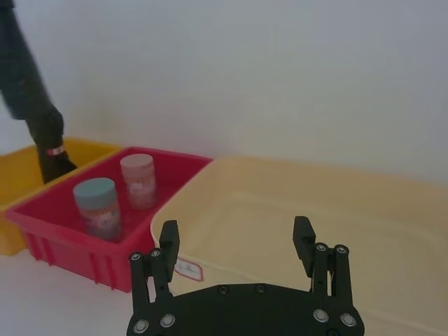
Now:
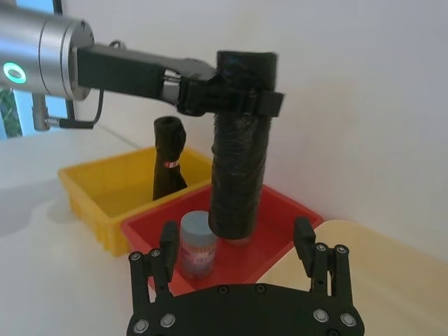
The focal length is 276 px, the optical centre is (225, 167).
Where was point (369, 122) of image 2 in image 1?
[223, 64]
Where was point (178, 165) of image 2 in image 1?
[63, 151]
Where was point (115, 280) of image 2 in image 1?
[17, 274]
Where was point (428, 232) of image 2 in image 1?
[289, 141]
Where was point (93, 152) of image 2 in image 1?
out of view
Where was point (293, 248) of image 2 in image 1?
[188, 184]
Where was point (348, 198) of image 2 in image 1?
[229, 136]
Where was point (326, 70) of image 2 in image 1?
[177, 26]
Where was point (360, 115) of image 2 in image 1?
[215, 60]
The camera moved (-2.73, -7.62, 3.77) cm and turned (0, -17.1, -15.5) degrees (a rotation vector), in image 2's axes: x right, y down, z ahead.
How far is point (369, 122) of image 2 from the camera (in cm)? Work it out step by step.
In image 1: (223, 64)
Lens distortion: small
Corrected for the turn = (223, 64) rotated by (0, 17.1, 15.5) degrees = (337, 73)
Disparity in y = 73 - 122 = -49 px
Pixels from centre = 73 - 167 = -94 px
Depth = (focal length × move down - pixels from centre × move ahead) / disparity = (276 × (-7.62) - (-94) × 3.77) / (-49) = (-2103.12 - (-354.38)) / (-49) = -1748.74 / (-49) = 35.7 cm
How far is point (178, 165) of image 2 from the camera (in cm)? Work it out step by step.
In image 1: (63, 151)
Lens distortion: small
Corrected for the turn = (63, 151) rotated by (0, 17.1, 15.5) degrees = (167, 125)
Disparity in y = 125 - 165 = -40 px
Pixels from centre = 125 - 167 = -42 px
Depth = (focal length × move down - pixels from centre × move ahead) / disparity = (276 × (-7.62) - (-42) × 3.77) / (-40) = (-2103.12 - (-158.34)) / (-40) = -1944.78 / (-40) = 48.6 cm
